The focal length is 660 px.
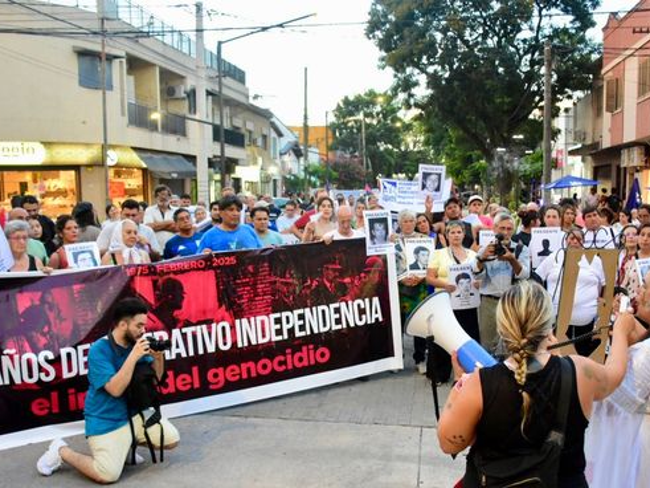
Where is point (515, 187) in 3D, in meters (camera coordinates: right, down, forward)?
(9.50, -2.80, 32.46)

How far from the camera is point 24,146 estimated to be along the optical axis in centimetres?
2477

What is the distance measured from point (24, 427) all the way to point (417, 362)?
390 cm

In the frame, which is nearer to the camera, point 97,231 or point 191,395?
point 191,395

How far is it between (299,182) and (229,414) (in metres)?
63.4

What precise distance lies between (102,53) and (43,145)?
4.23m

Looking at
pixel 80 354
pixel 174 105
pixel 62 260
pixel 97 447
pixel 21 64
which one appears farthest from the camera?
pixel 174 105

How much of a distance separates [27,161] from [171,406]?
2196cm

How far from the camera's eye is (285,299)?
6385 mm

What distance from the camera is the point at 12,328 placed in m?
5.33

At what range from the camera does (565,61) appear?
3267cm

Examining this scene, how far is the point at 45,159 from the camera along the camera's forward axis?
25.6 meters

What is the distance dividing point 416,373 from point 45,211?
2246cm

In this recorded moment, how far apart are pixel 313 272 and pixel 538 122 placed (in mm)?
33695

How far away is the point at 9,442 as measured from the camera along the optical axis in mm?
5266

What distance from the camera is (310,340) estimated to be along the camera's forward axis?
6.47m

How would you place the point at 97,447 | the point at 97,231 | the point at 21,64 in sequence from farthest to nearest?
the point at 21,64 → the point at 97,231 → the point at 97,447

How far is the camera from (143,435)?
488 centimetres

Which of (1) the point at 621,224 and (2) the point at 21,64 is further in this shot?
(2) the point at 21,64

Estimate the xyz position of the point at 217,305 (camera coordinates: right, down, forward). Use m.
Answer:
(-0.98, 0.57, 6.09)

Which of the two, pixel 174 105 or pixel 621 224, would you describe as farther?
pixel 174 105

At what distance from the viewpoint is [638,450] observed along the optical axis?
2.90m

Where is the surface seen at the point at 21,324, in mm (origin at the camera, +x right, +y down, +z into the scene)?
(-2424, 641, 5362)
